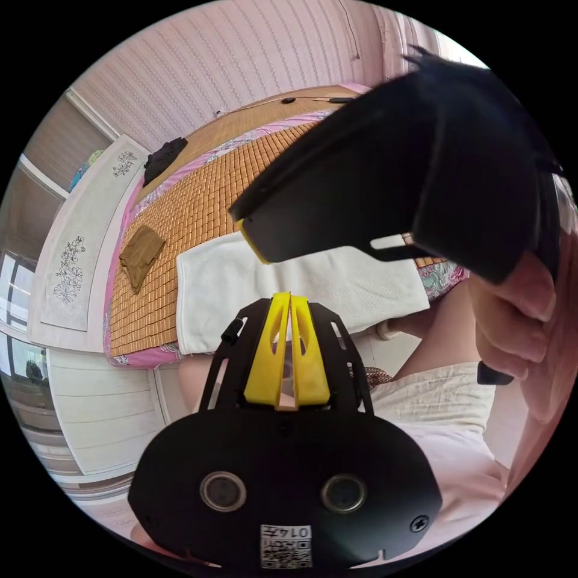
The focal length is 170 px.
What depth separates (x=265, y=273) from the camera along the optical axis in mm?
404

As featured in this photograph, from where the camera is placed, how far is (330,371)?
0.231 ft

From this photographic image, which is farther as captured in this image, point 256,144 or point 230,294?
point 256,144

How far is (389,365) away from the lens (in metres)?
0.864

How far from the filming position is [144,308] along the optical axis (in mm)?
556

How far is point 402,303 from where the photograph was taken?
0.963ft

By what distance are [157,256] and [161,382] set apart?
49.41 inches

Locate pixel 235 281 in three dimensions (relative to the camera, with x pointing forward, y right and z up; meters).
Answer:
(0.413, -0.140, 0.035)

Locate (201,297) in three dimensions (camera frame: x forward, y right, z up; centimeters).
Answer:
(41.2, -23.6, -0.6)

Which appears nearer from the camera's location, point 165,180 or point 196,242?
point 196,242

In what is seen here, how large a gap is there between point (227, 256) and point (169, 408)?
5.189ft

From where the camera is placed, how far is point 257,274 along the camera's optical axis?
41.2 centimetres

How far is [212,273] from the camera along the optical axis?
1.389 feet

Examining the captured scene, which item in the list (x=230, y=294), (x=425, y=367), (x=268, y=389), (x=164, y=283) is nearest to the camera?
(x=268, y=389)

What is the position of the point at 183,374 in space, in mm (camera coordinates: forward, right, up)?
(424, -331, -241)

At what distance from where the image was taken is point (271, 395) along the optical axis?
0.199ft

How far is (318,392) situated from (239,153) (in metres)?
1.065

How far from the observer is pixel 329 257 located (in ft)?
1.180

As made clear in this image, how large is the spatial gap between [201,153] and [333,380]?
1.442 metres

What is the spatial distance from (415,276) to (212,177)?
93.8 centimetres

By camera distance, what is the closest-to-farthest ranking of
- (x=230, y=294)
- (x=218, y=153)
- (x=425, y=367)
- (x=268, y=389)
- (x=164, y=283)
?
(x=268, y=389), (x=425, y=367), (x=230, y=294), (x=164, y=283), (x=218, y=153)

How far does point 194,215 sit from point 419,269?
841 millimetres

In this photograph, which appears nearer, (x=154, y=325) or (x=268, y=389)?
(x=268, y=389)
